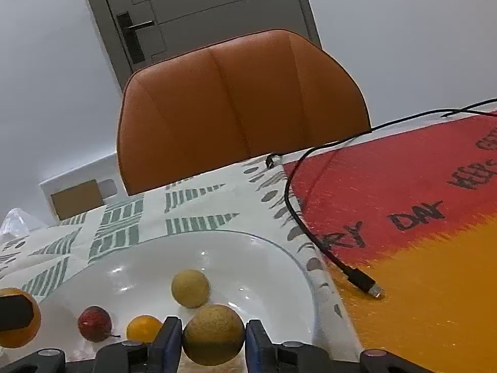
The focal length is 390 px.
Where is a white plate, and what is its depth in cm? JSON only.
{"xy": [287, 266], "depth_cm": 22.3}
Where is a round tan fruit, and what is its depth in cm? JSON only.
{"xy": [213, 334], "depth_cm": 13.1}
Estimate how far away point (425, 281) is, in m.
0.230
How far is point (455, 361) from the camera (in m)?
0.172
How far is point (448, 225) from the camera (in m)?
0.269
